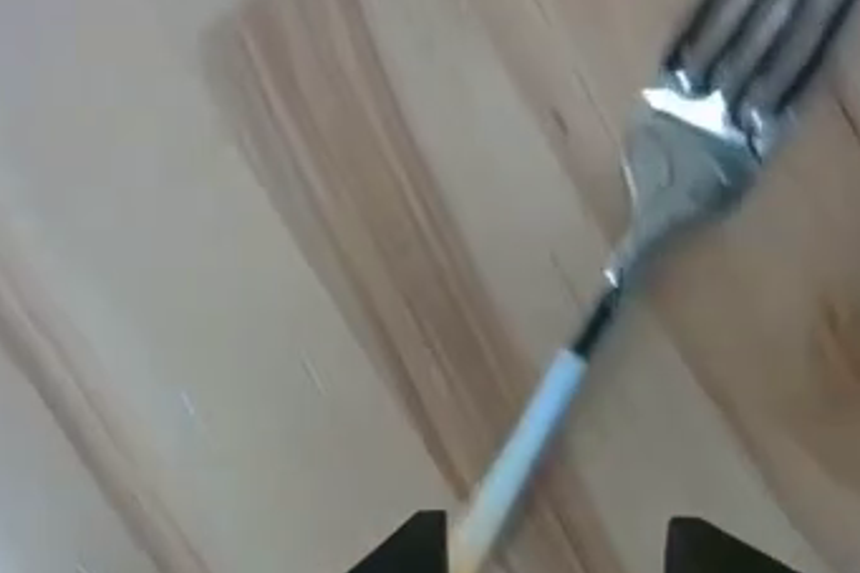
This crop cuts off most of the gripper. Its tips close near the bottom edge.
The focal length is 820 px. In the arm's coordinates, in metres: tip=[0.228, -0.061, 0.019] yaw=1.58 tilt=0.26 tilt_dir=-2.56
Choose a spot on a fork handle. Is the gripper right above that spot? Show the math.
Fork handle: pixel (530, 437)
Spot straight below the gripper: (571, 497)
Gap right in the picture ≈ -0.007 m
Gap up in the picture ≈ 0.010 m
Picture right, in the arm's axes = (cos(yaw), sin(yaw)) = (cos(1.58), sin(1.58)) = (-0.009, 1.000)
Picture up, in the arm's axes = (-sin(yaw), cos(yaw)) = (-1.000, -0.009)
Move = gap right * picture right + gap up * picture up = -0.007 * (-0.009, 1.000) + 0.010 * (-1.000, -0.009) = (-0.010, -0.007) m
Goal = tip + move = (0.228, -0.061) + (-0.010, -0.007) = (0.218, -0.068) m
Length of the move = sqrt((-0.010)^2 + (-0.007)^2) = 0.012 m
Lined up (within 0.02 m)? 0.012 < 0.02, so yes
